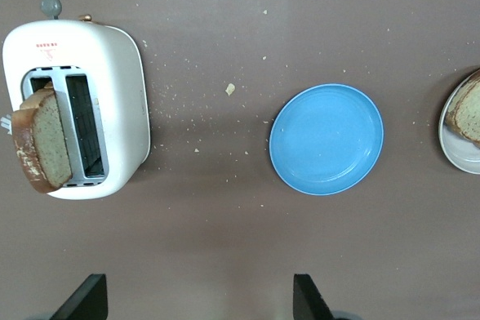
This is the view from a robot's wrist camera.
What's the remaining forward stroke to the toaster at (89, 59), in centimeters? 21.4 centimeters or so.
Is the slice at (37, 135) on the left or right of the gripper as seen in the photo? Left, as far as I can tell.
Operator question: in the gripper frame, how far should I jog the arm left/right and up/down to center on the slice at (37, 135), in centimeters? The gripper should go 18.4 centimeters to the left and 7.5 centimeters up.
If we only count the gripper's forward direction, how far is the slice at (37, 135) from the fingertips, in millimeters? Roughly 174 millimeters.
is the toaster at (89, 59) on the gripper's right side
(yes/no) No.
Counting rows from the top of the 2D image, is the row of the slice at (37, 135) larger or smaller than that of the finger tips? The row number is smaller for the slice at (37, 135).
